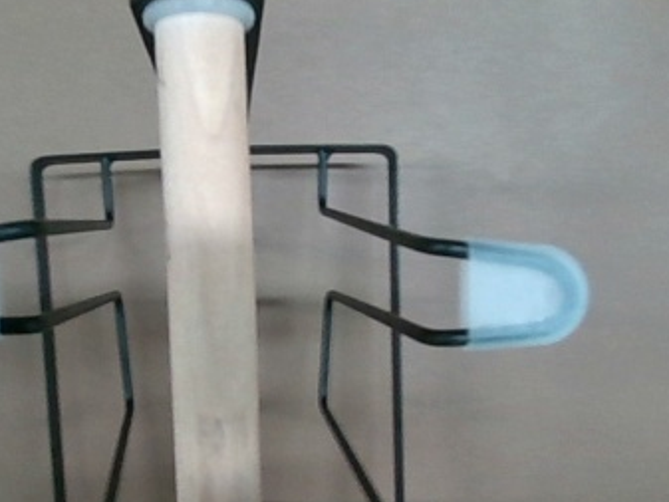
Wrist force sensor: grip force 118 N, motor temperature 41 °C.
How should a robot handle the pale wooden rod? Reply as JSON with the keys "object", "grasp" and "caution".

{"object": "pale wooden rod", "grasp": "close the jaws gently across the narrow sides of the rod", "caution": "avoid catching the wires on either side, and check whether the rod is attached before pulling"}

how far away is the point at column 405, row 54 from the wooden rod @ column 207, row 336
Answer in inches. Round it.

~9 inches

How long would a straight line from the point at column 96, row 139 to the point at column 384, row 219 be in inches? Round it.

~5 inches

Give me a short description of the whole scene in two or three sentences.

A pale wooden rod runs from the top to the bottom of the view, with a frame of bent black wire around it. A wire loop on the right has a pale blue covering on its end, and there is a similar pale blue band at the top of the rod. The background is a plain grey-brown surface.

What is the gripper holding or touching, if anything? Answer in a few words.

Can't tell; no clear gripper contact

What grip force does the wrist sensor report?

The wrist sensor reports a grip force of 118 N.

